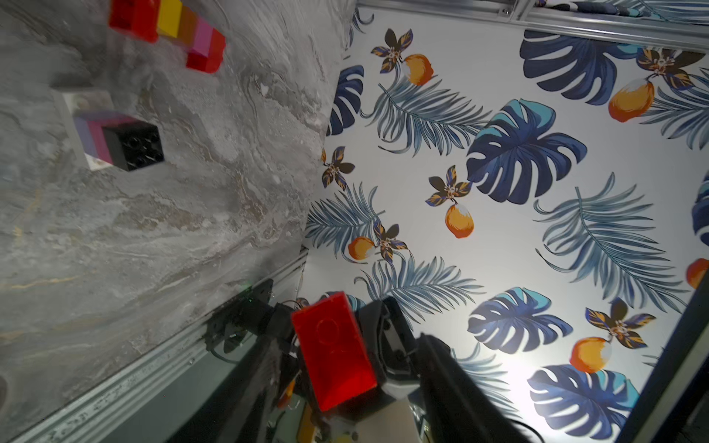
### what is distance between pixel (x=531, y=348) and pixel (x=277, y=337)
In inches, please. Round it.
roughly 26 inches

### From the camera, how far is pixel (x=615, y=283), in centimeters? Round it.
Depth: 60 centimeters.

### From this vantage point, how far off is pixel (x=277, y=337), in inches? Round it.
Its depth is about 21 inches.

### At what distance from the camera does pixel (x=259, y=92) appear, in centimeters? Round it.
It's roughly 42 centimeters from the lens.

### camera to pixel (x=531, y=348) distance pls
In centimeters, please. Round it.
The camera is 66 centimeters from pixel (x=531, y=348).

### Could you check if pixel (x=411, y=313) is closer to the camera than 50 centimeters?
no

